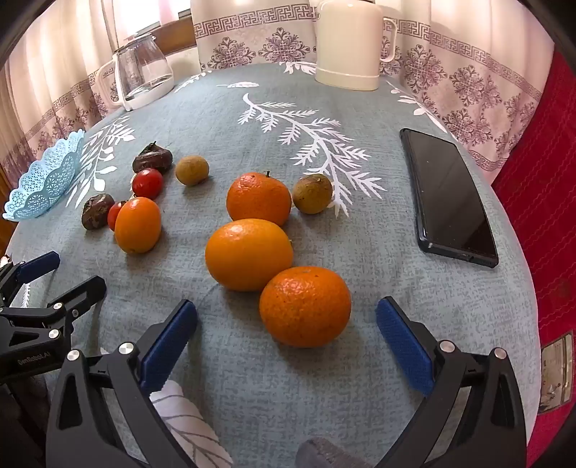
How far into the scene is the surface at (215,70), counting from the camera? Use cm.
46.5

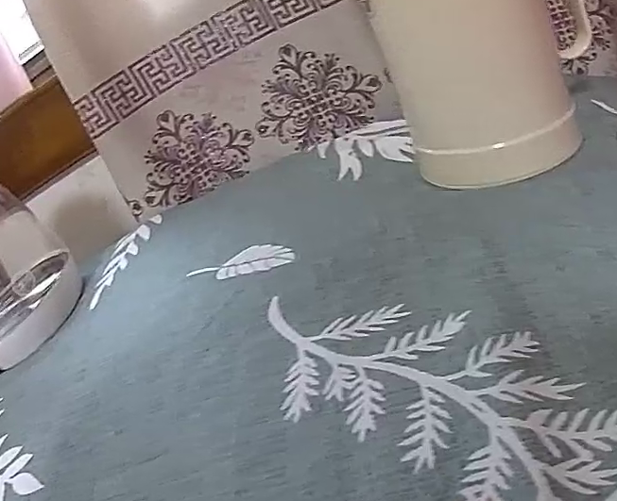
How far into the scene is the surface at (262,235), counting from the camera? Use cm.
45.8

